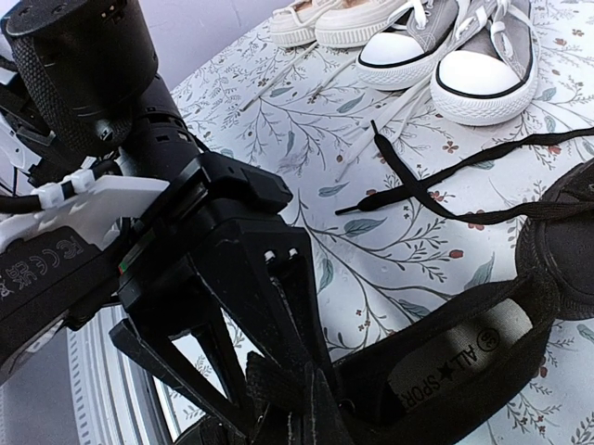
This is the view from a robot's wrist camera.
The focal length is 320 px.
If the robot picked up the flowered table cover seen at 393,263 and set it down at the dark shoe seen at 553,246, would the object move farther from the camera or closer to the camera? closer
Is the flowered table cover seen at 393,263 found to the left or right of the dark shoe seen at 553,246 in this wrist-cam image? left
